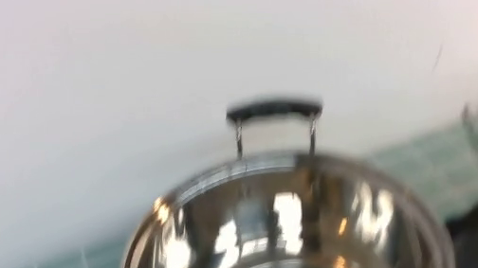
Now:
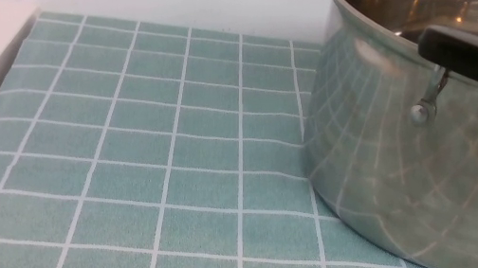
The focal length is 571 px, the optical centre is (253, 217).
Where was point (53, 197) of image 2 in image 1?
out of view
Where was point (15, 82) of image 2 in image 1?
out of view
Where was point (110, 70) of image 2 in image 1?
out of view
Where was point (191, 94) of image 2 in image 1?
out of view
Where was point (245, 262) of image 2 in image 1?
out of view
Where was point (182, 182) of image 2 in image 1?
out of view
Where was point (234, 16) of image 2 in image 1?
[65, 242]
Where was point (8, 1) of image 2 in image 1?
out of view
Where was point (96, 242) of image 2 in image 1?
out of view
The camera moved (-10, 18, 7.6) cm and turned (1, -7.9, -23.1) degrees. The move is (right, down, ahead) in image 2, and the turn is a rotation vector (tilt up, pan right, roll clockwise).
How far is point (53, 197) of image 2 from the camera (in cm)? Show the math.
Match in image 1: out of view, so can't triangulate
Estimated depth ≈ 38.3 cm
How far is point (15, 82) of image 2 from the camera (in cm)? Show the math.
Match in image 1: out of view, so can't triangulate
Estimated depth ≈ 49.2 cm
